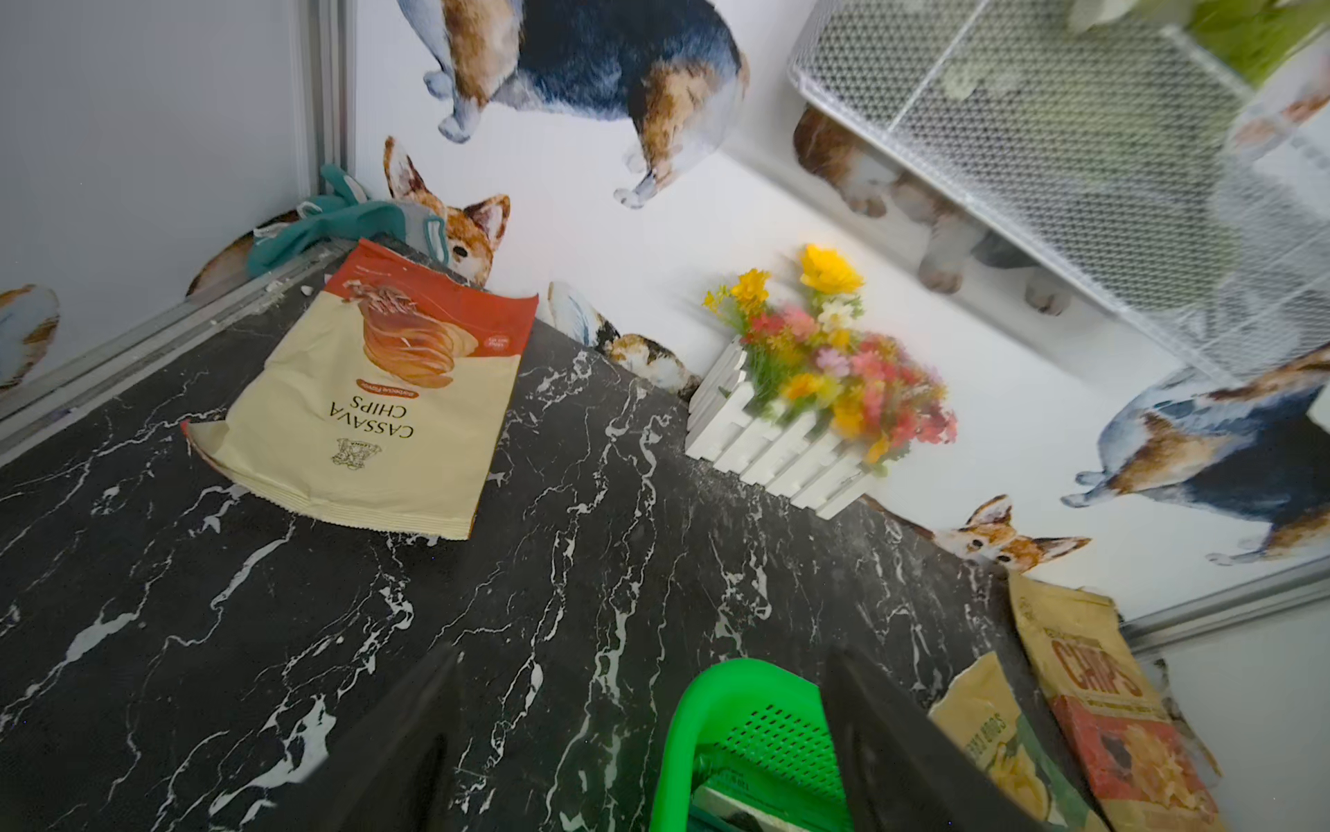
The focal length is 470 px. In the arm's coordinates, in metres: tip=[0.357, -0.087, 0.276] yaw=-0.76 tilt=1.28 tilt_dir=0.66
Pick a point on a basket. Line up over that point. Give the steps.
Basket: at (750, 735)
Spot straight below the gripper: (446, 815)
Offset right in the image ≈ 0.181 m
Offset up in the image ≈ 0.043 m
Image right, in the arm's axes = (cos(yaw), sin(yaw)) = (cos(-0.76), sin(-0.76)) = (0.725, -0.689)
Image up, in the arm's axes = (-sin(yaw), cos(yaw)) = (0.689, 0.725)
Move = offset right × image right + offset up × image up = 0.181 × (0.725, -0.689) + 0.043 × (0.689, 0.725) = (0.161, -0.094) m
Goal = tip + move = (0.357, -0.087) + (0.161, -0.094) = (0.518, -0.181) m
Distance to move = √(0.161² + (-0.094)²) = 0.186 m
Lined up to begin with (within 0.02 m)? 0.186 ≥ 0.02, so no
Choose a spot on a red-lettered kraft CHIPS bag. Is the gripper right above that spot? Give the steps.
Red-lettered kraft CHIPS bag: at (357, 435)
Spot straight below the gripper: (446, 815)
Offset right in the image ≈ -0.134 m
Offset up in the image ≈ 0.215 m
Image right, in the arm's axes = (cos(yaw), sin(yaw)) = (cos(-0.76), sin(-0.76)) = (0.725, -0.689)
Image up, in the arm's axes = (-sin(yaw), cos(yaw)) = (0.689, 0.725)
Move = offset right × image right + offset up × image up = -0.134 × (0.725, -0.689) + 0.215 × (0.689, 0.725) = (0.051, 0.248) m
Goal = tip + move = (0.357, -0.087) + (0.051, 0.248) = (0.408, 0.161) m
Distance to move = √(0.051² + 0.248²) = 0.253 m
Lined up (within 0.02 m)? 0.253 ≥ 0.02, so no
